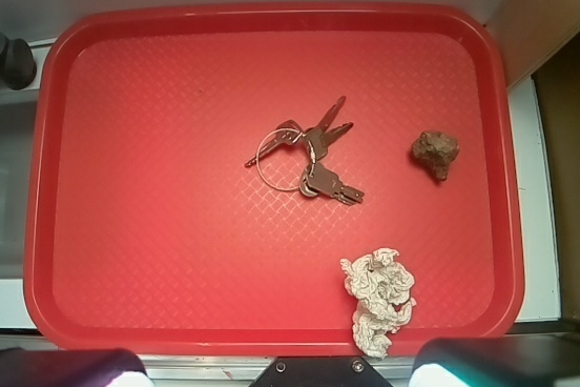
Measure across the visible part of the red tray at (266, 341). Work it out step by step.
Real span ≈ 41.1 cm
Edges: (30, 180), (515, 180)
Span in pixels = 515 - 30 = 485 px
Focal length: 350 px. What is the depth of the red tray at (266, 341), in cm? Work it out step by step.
Distance from the camera = focal length · real span / span in pixels = 350 · 41.1 / 485 = 29.7 cm
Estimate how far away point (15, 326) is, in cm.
30.5
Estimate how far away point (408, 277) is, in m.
0.272
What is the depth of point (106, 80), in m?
0.310
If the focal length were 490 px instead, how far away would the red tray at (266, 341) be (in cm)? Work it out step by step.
Distance from the camera = focal length · real span / span in pixels = 490 · 41.1 / 485 = 41.5 cm
